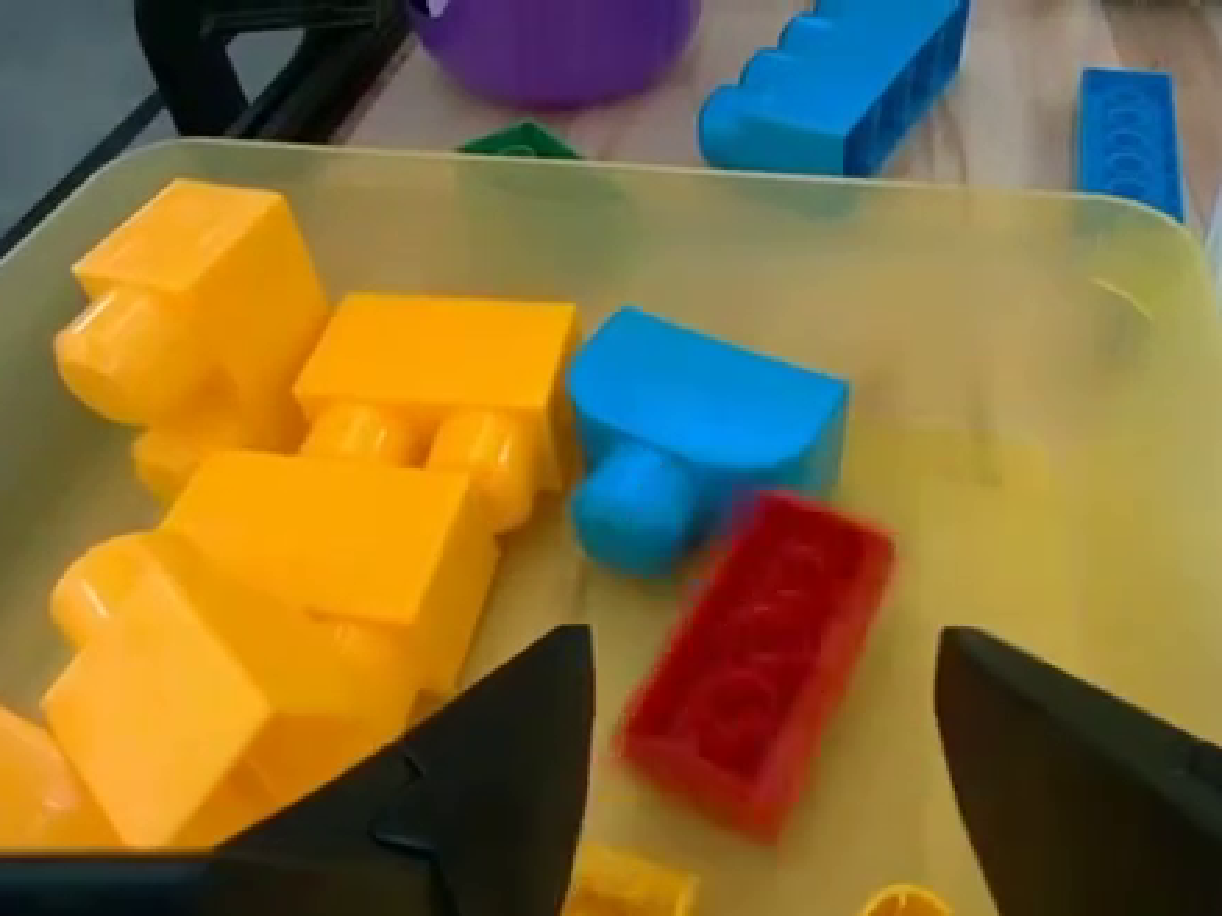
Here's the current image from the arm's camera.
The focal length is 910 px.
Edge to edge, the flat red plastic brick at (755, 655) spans 3.4 cm.
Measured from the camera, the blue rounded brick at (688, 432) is 20.0 cm away.
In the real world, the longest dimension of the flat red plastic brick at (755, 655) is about 6.6 cm.
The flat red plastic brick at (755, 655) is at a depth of 17.5 cm.
